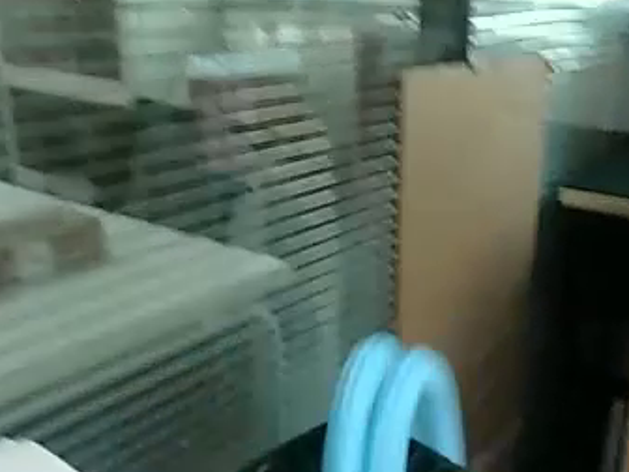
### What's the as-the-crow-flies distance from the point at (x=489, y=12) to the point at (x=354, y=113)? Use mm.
366

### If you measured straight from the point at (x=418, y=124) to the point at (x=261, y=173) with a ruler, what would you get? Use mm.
275

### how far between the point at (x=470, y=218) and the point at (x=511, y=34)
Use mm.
316

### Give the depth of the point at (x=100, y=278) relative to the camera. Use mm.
839

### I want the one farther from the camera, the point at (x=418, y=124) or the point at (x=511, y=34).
point at (x=511, y=34)

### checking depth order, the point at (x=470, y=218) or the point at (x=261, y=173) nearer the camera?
point at (x=261, y=173)

